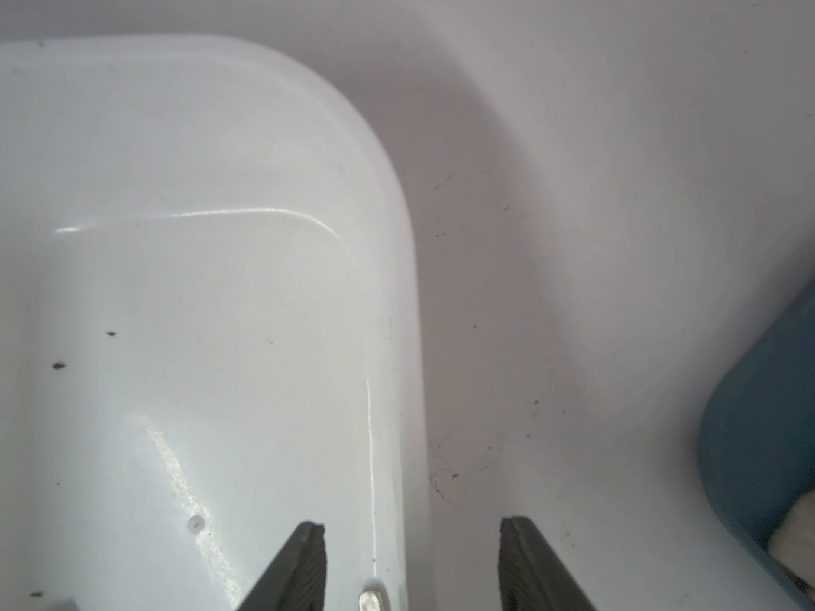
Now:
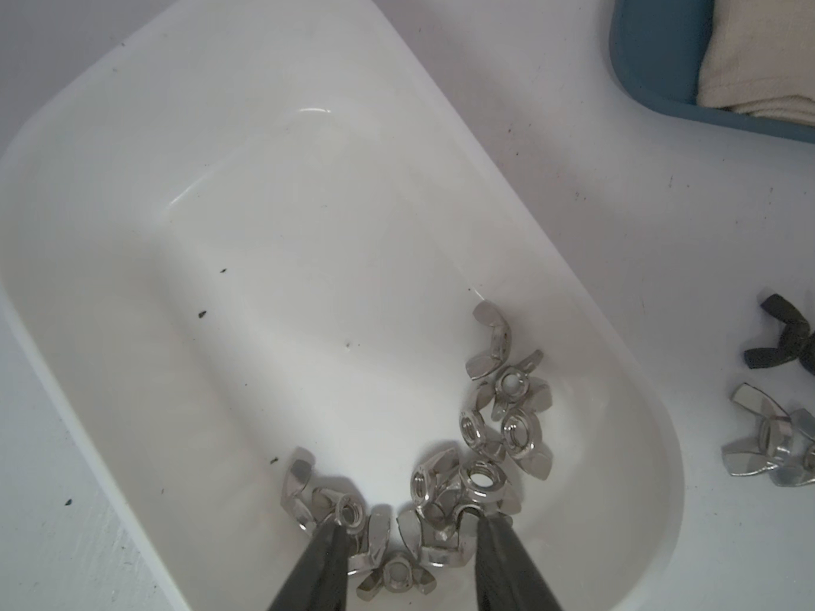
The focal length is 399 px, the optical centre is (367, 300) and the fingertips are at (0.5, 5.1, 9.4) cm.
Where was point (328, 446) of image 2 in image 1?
out of view
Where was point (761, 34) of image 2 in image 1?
out of view
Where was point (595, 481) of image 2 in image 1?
out of view
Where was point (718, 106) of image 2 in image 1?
[793, 572]
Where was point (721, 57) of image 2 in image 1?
out of view
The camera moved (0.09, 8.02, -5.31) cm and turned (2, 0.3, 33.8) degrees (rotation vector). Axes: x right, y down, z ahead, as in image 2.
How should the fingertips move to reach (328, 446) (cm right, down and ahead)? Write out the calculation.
Same point in image 1: out of view, so can't triangulate
Estimated depth ≈ 18.9 cm
Right of the camera ≈ -1.9 cm
Down from the camera ≈ 6.5 cm
Offset = (right, down, depth) - fingertips = (-1.9, 6.5, 18.9) - (0.5, 5.1, 9.4) = (-2.4, 1.4, 9.5) cm
If I closed now, would that point be between the fingertips? no
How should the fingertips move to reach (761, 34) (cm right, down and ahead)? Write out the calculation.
Same point in image 1: out of view, so can't triangulate
Estimated depth ≈ 17.6 cm
Right of the camera ≈ 17.4 cm
Down from the camera ≈ -11.0 cm
Offset = (right, down, depth) - fingertips = (17.4, -11.0, 17.6) - (0.5, 5.1, 9.4) = (16.9, -16.1, 8.2) cm
If I closed now, would that point be between the fingertips? no
